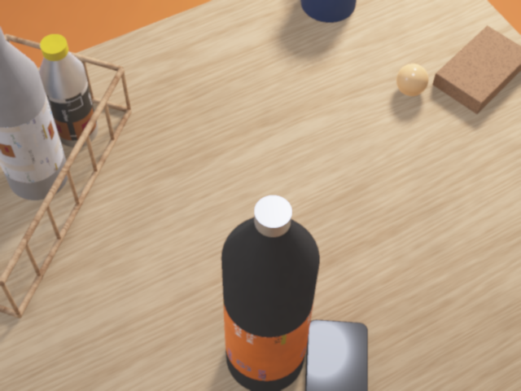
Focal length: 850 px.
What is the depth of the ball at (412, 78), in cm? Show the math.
True span ≈ 4.1 cm
Edges: (412, 64), (412, 95)
Apparent span = 95 - 64 = 31 px
Distance = focal length · true span / apparent span = 850 · 4.1 / 31 = 112.4 cm
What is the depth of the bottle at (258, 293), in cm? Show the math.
True span ≈ 8.3 cm
Edges: (223, 293), (314, 293)
Apparent span = 314 - 223 = 91 px
Distance = focal length · true span / apparent span = 850 · 8.3 / 91 = 77.5 cm
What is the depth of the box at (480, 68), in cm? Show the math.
True span ≈ 7.8 cm
Edges: (461, 50), (501, 89)
Apparent span = √((501 - 461)² + (89 - 50)²) = 56 px
Distance = focal length · true span / apparent span = 850 · 7.8 / 56 = 118.4 cm
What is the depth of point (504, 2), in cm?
226.9
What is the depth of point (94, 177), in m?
1.070
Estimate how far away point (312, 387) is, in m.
0.928
